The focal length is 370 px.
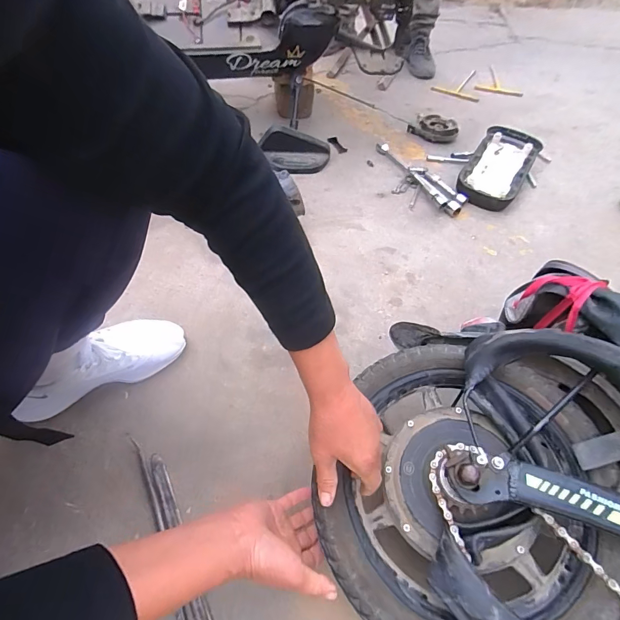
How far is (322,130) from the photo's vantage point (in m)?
1.192

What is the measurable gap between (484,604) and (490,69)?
1943mm

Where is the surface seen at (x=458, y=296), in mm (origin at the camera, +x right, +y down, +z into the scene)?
(309, -28, 776)

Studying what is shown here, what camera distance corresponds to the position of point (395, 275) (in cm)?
80.1

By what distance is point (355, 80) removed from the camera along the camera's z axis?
136.9 cm

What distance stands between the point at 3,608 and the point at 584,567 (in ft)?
1.630

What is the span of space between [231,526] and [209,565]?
3.7cm

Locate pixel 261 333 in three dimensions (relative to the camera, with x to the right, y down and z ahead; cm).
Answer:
(-8.9, 4.2, 68.5)

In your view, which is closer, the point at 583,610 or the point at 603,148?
the point at 583,610

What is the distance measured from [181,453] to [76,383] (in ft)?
0.593

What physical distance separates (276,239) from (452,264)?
0.633 metres

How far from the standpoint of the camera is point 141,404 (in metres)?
0.587

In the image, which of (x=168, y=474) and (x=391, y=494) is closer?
(x=391, y=494)

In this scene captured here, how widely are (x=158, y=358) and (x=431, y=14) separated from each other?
5.387 feet

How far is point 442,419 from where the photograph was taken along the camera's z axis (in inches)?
18.14

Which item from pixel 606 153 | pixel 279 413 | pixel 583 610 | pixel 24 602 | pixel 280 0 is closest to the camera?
pixel 24 602

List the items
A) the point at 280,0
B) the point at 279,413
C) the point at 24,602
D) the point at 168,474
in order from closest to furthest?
the point at 24,602 → the point at 168,474 → the point at 279,413 → the point at 280,0

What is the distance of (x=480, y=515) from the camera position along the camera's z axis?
38.7cm

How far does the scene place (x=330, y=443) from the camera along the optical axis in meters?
0.368

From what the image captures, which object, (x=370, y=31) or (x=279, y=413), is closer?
(x=279, y=413)

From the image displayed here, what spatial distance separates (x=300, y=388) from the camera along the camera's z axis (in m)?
0.621

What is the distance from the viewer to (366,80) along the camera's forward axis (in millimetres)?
1366

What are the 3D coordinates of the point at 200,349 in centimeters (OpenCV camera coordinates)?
(-19.2, 6.8, 65.2)
